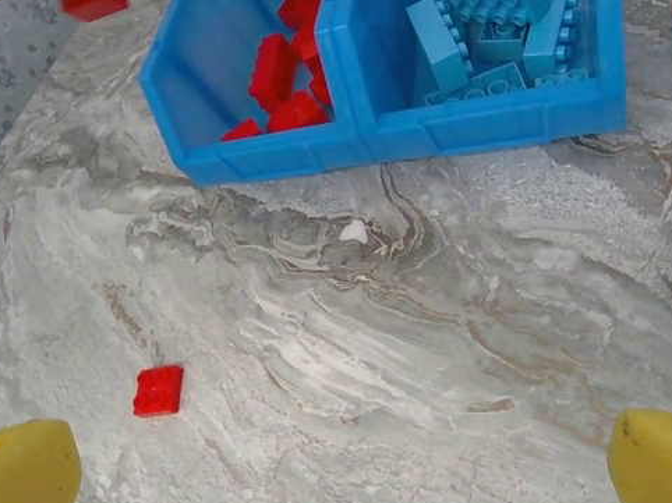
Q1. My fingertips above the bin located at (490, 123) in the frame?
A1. no

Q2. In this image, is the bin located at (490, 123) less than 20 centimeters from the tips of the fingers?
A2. no

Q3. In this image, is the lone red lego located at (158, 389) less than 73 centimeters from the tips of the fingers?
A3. yes

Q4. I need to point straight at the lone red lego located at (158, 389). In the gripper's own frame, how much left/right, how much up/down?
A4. 12.4 centimeters left, 18.3 centimeters down

